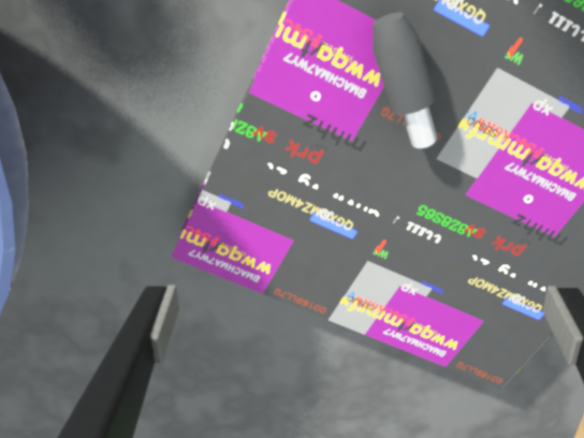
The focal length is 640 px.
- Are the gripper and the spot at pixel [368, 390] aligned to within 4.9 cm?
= nope
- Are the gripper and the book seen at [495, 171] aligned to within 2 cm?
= nope
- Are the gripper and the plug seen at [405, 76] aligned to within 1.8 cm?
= nope
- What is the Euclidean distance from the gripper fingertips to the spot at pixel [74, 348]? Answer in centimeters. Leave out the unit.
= 16.5
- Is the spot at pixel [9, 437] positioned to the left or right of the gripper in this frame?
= left
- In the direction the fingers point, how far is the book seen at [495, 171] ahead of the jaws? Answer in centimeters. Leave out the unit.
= 6.2
